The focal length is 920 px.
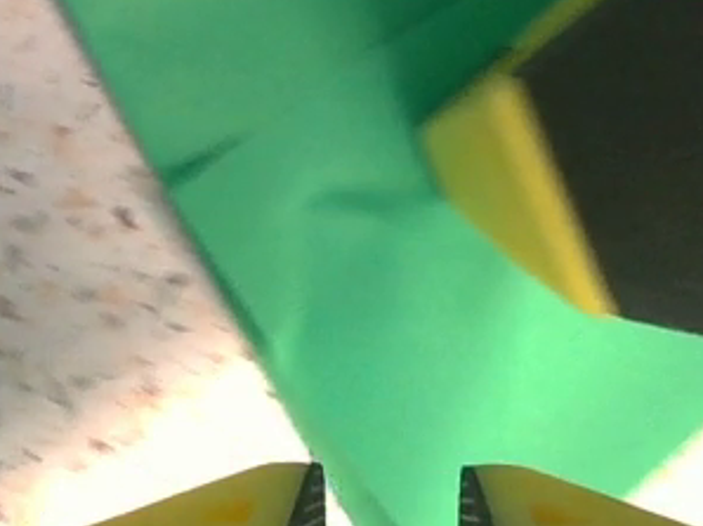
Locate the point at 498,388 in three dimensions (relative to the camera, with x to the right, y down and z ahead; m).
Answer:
(0.025, 0.021, 0.157)

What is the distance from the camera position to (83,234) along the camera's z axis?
0.131 m

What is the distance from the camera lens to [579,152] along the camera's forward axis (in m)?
0.109

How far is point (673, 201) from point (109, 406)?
8.3 centimetres

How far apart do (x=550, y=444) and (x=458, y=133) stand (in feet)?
0.207

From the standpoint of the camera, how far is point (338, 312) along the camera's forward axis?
145 millimetres

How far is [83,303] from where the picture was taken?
0.434 feet

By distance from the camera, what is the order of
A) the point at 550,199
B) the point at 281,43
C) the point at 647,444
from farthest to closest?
the point at 647,444
the point at 281,43
the point at 550,199

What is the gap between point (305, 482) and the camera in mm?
85

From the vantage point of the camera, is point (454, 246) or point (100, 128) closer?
point (100, 128)

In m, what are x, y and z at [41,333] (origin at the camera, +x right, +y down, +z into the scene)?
(-0.043, 0.010, 0.131)

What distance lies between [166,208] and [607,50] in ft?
0.221

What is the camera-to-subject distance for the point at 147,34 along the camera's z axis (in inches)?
5.14

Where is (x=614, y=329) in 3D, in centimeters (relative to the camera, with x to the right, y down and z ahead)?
(4.7, 1.2, 16.4)

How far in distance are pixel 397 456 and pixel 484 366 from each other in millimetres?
21

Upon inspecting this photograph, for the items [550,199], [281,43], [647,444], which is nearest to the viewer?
[550,199]

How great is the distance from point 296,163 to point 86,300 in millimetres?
37

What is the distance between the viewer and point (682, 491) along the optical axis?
17.5 cm

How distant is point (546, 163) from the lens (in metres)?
0.112

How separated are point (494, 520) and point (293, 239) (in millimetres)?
72

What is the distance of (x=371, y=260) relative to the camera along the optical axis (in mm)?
146

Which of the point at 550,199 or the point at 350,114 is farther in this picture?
the point at 350,114

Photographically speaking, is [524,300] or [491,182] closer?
[491,182]
